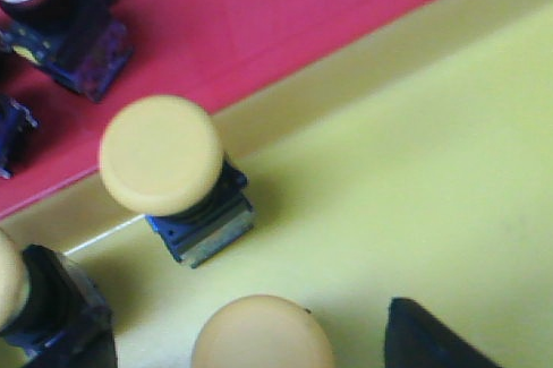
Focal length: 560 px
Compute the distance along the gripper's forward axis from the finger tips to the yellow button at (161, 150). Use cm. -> 6.6 centimeters
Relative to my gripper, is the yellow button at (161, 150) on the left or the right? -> Left
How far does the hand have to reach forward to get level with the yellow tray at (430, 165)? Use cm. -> 13.0 centimeters
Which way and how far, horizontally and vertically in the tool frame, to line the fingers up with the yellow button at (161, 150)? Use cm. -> 3.0 centimeters left, 2.3 centimeters up
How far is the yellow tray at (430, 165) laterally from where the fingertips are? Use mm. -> 74 millimeters right
